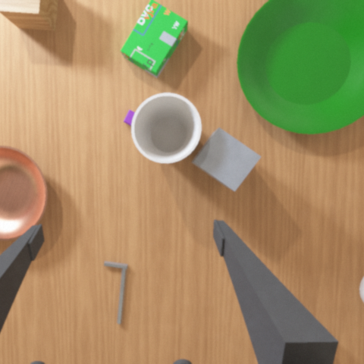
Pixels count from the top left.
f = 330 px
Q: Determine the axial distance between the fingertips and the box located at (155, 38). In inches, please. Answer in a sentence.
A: Along the gripper's pointing direction, the box located at (155, 38) lies ahead of the fingertips by 12.4 in.
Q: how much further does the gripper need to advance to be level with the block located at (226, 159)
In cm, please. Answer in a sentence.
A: For the fingertips to be even with the block located at (226, 159), the arm must advance 21.3 cm.
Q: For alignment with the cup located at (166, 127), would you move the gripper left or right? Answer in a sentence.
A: Relative to my fingers, the cup located at (166, 127) is on my right.
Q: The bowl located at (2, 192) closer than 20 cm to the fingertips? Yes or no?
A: no
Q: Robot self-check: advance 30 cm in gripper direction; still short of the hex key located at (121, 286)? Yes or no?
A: no
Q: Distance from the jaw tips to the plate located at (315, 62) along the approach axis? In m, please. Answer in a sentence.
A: In the pointing direction, the distance still to close between the jaws and the plate located at (315, 62) is 0.307 m.
